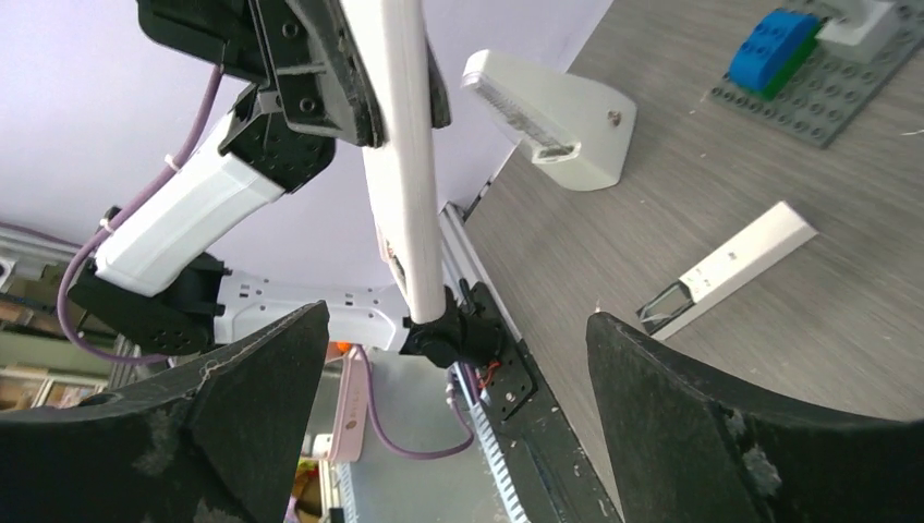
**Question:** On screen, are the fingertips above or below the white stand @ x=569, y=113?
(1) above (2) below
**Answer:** (2)

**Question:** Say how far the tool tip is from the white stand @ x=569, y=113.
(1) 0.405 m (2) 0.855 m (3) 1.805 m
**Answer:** (1)

